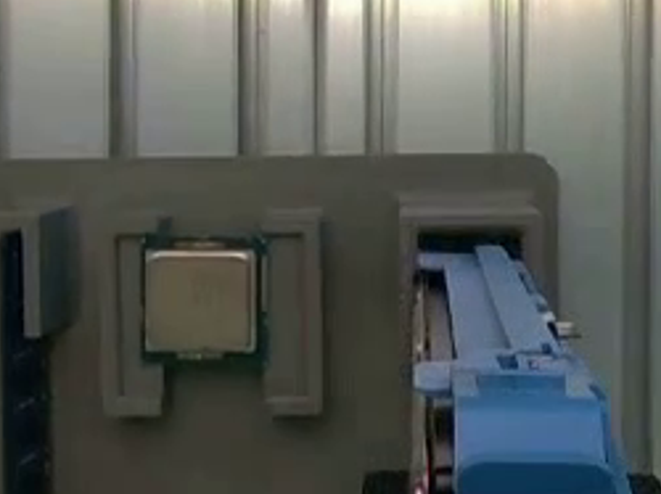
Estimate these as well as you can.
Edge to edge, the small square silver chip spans 32 millimetres.
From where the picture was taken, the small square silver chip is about 304 millimetres away.
